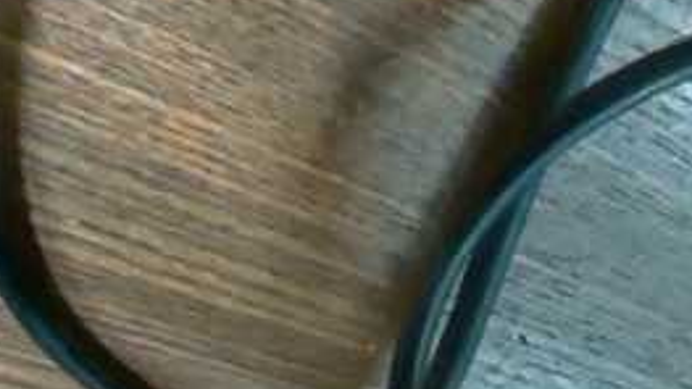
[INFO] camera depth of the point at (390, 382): 0.100 meters
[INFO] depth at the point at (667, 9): 0.085 meters
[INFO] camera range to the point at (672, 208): 0.097 meters
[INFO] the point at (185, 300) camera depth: 0.093 meters
